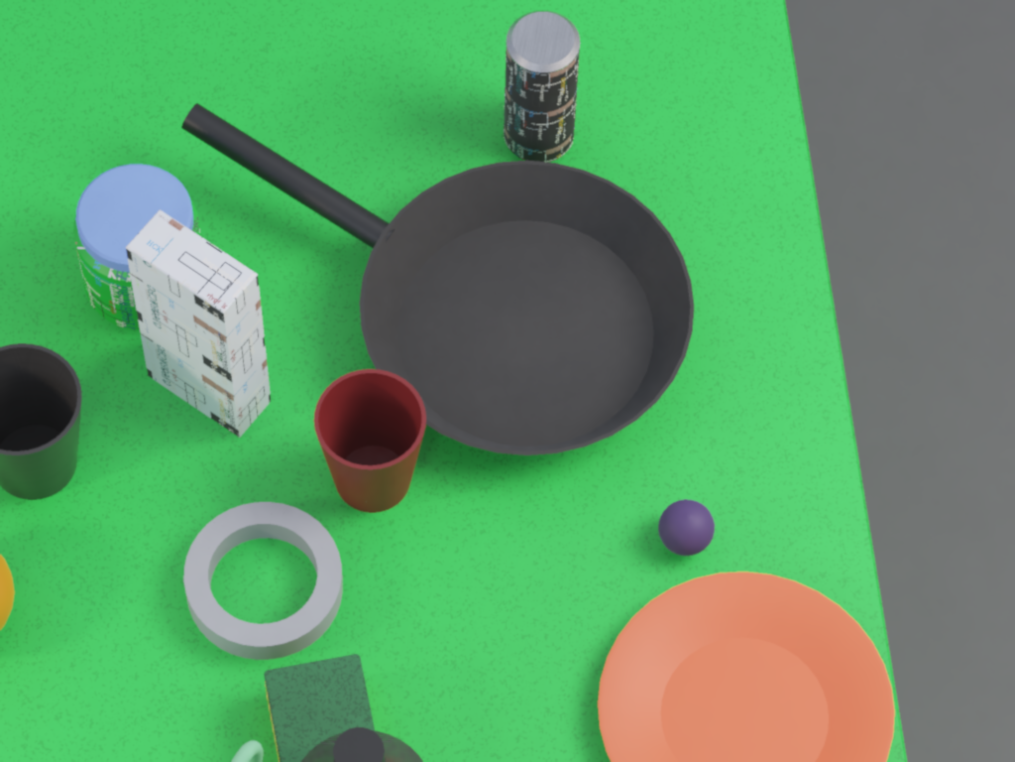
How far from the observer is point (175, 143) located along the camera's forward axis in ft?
8.214

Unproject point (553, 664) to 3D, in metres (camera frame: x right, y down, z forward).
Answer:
(0.032, 0.196, 2.316)

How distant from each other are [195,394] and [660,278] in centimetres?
34.8

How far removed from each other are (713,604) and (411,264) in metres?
0.343

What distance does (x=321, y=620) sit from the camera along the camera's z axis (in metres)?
2.302

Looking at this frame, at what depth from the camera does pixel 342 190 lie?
8.161ft

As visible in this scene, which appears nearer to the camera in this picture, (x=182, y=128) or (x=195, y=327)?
(x=195, y=327)

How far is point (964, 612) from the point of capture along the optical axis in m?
3.122

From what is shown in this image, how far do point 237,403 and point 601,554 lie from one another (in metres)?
0.277

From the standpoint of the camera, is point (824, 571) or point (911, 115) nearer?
point (824, 571)

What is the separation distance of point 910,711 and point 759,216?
0.753m

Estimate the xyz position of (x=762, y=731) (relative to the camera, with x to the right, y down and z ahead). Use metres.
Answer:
(0.175, 0.240, 2.291)

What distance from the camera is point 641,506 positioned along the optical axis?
7.783 feet

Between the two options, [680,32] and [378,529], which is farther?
[680,32]

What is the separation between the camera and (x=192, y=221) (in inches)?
93.33

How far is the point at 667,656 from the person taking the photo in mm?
2312

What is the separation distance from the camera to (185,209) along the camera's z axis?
236.4 centimetres
